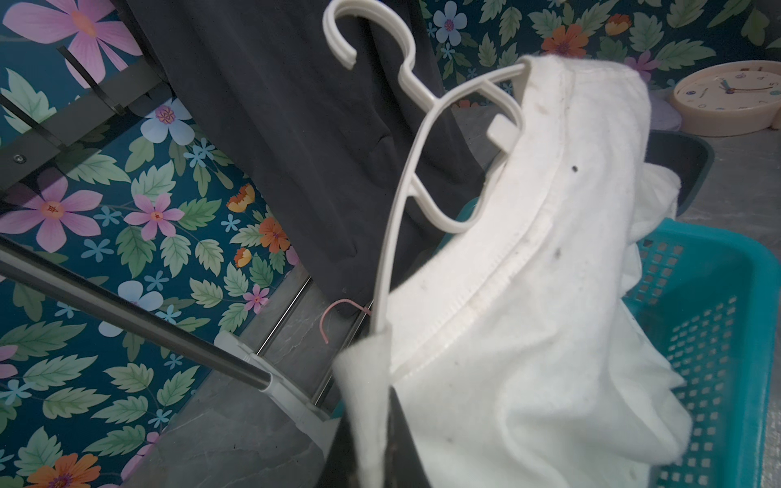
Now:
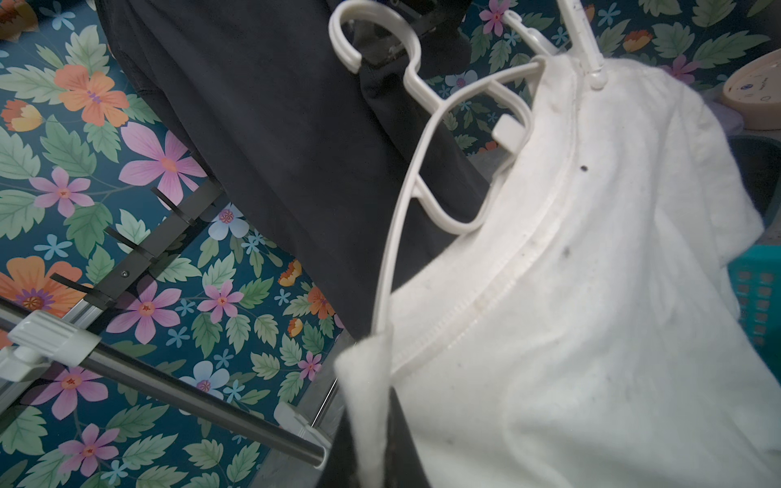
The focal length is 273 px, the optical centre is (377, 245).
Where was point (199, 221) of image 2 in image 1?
[128, 112]
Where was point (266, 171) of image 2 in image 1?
[227, 61]
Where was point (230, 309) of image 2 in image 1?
[166, 227]
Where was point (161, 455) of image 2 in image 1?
[75, 376]
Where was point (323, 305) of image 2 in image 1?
[276, 238]
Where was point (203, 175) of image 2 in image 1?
[136, 52]
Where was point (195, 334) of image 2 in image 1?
[120, 249]
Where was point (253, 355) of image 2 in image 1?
[192, 281]
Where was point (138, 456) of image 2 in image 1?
[44, 376]
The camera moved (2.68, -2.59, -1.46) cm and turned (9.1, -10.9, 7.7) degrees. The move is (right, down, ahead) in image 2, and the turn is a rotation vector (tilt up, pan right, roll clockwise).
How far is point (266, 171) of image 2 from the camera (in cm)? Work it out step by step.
Match in image 1: (227, 61)
Lens distortion: small, but non-square pixels can throw off triangulation
Depth: about 38.5 cm
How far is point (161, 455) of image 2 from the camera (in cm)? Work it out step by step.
Match in image 1: (75, 376)
Lens distortion: small, but non-square pixels can throw off triangulation
Depth: about 46.2 cm
